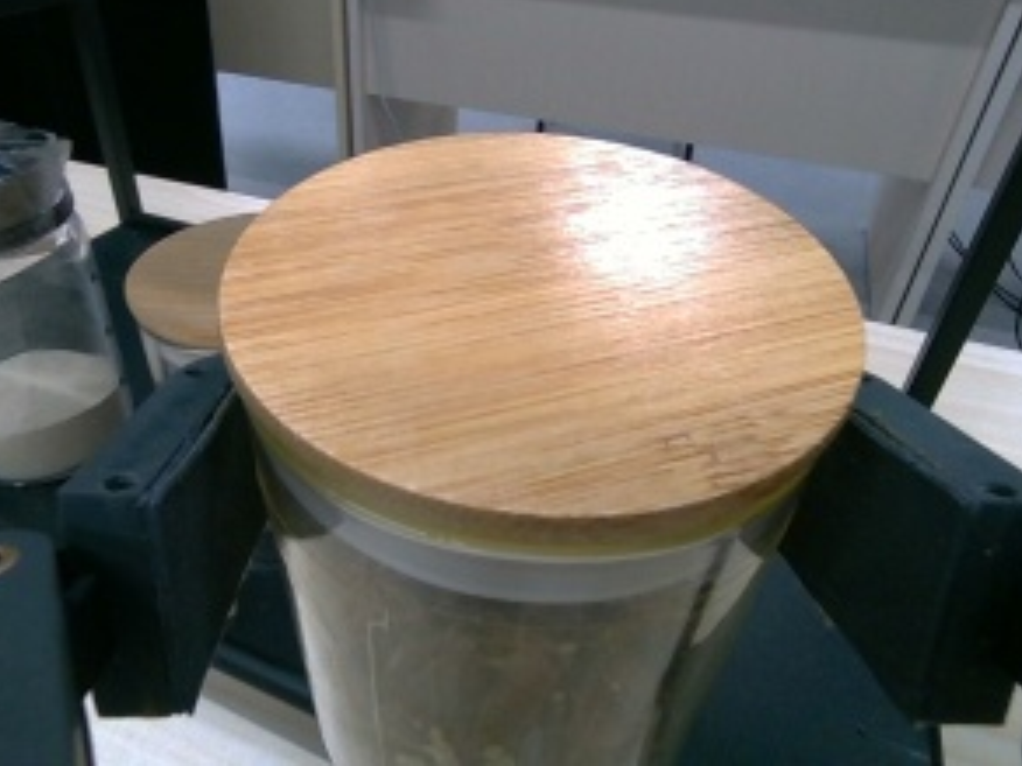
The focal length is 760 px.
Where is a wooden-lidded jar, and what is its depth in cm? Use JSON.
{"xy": [544, 327], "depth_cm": 6.5}
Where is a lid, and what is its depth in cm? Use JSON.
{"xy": [180, 267], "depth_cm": 20.4}
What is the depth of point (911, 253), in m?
1.444
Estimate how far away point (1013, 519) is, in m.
0.062
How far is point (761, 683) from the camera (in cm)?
20.2
